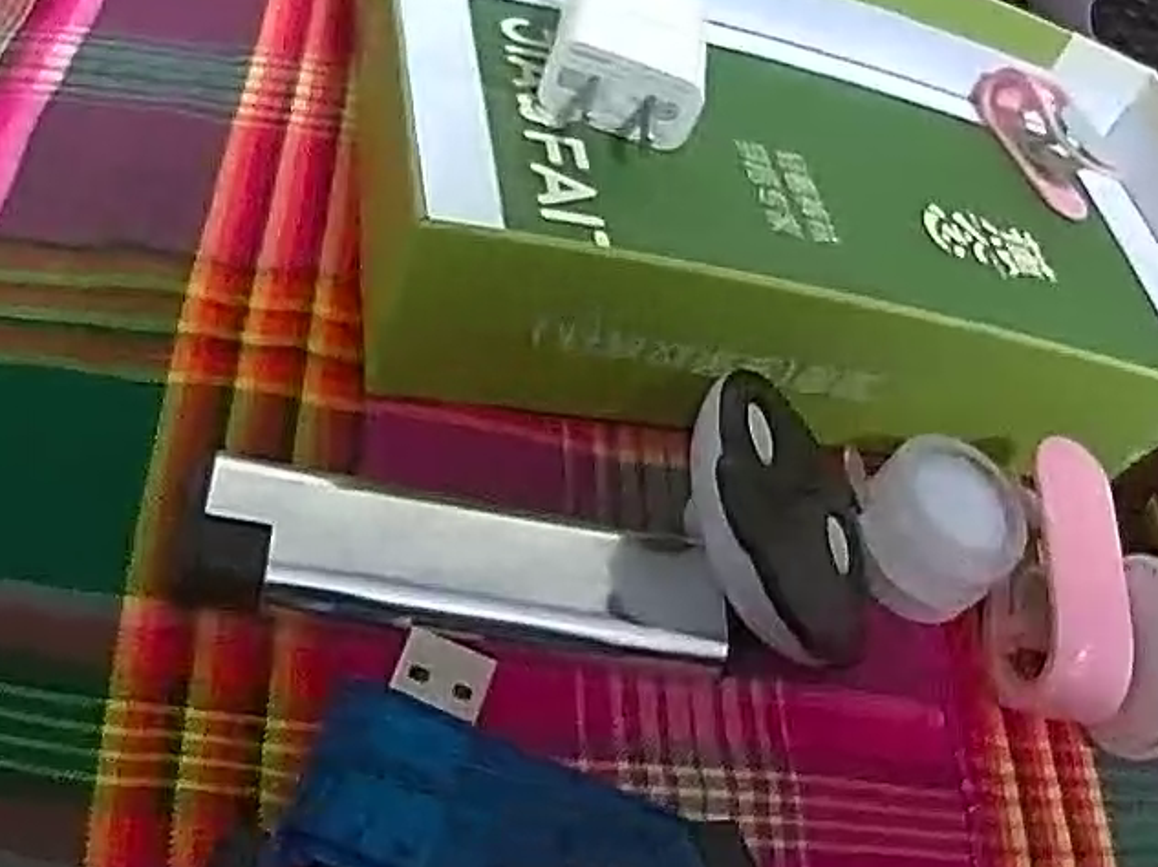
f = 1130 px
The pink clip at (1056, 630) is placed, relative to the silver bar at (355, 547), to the right in this shot.
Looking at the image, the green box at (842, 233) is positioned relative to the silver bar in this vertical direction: up.
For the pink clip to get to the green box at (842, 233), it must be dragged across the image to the left.
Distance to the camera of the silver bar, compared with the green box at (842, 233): closer.
